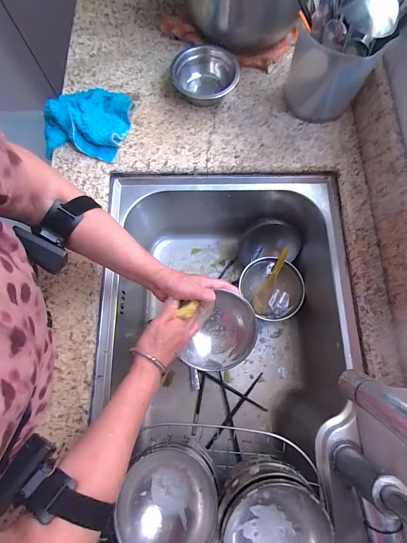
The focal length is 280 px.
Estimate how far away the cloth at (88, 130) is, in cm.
52.9
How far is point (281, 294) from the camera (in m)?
0.620
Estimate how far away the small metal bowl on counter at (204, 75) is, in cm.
55.3
